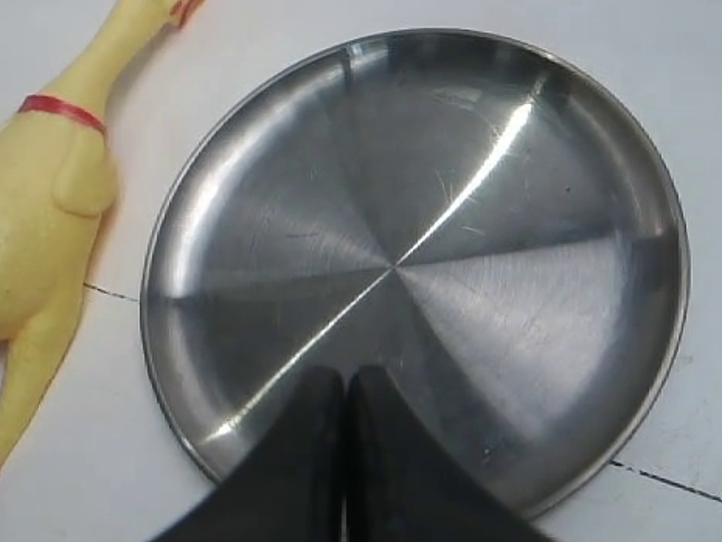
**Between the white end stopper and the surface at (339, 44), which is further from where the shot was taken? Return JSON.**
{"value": null}

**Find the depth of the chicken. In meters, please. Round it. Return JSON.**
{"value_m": 0.37}

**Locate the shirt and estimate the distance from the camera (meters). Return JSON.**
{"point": null, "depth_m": null}

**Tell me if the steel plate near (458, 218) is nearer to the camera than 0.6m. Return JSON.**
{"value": true}

